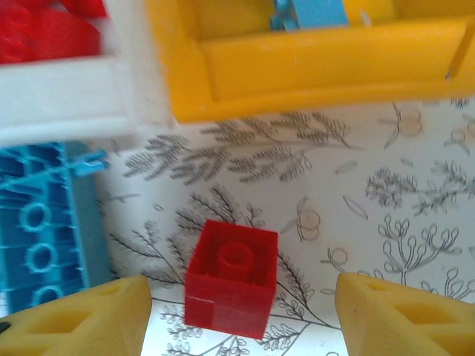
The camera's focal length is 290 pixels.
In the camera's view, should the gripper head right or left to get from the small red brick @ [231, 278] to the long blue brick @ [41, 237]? left
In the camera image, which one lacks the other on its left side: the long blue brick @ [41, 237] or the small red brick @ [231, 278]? the long blue brick
